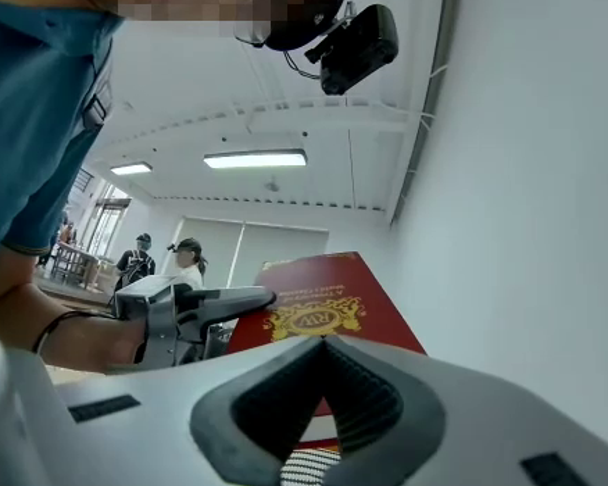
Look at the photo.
camera-nearest of pixel (213, 253) and pixel (387, 199): Pixel (387, 199).
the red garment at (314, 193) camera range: Not in the image.
book in view: Yes.
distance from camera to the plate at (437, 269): No plate visible.
distance between pixel (263, 321) and pixel (475, 336): 776 mm.
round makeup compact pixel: Round makeup compact not visible.
